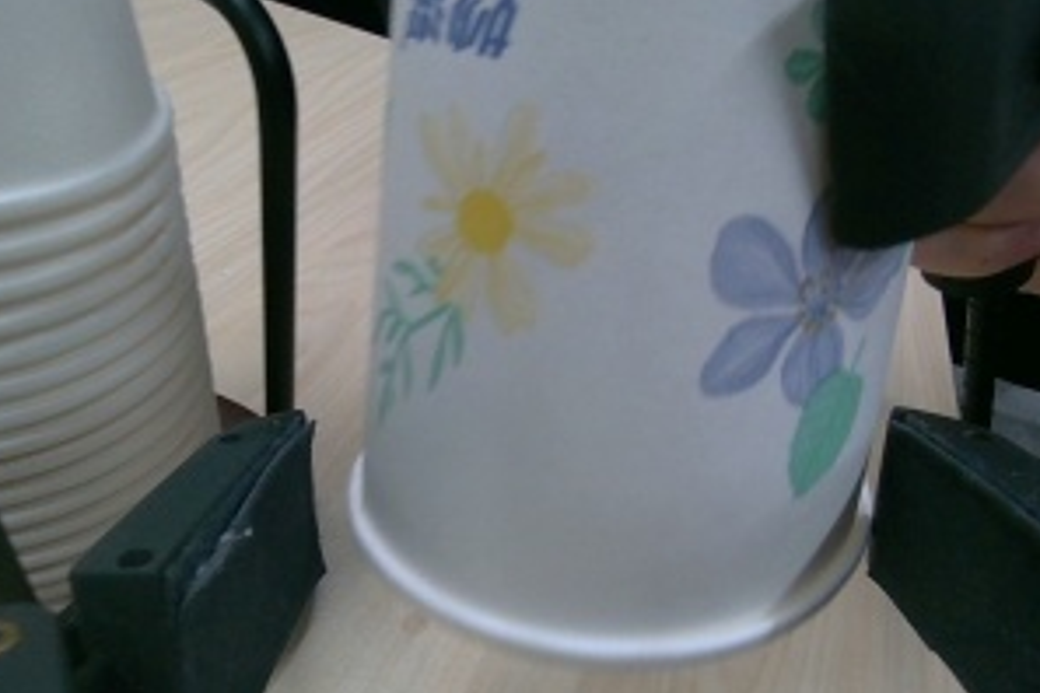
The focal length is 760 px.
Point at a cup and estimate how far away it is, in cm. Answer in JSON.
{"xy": [632, 330], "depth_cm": 6.9}
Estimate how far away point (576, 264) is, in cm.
6.8
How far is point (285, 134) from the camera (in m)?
0.128
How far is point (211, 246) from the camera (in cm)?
29.3
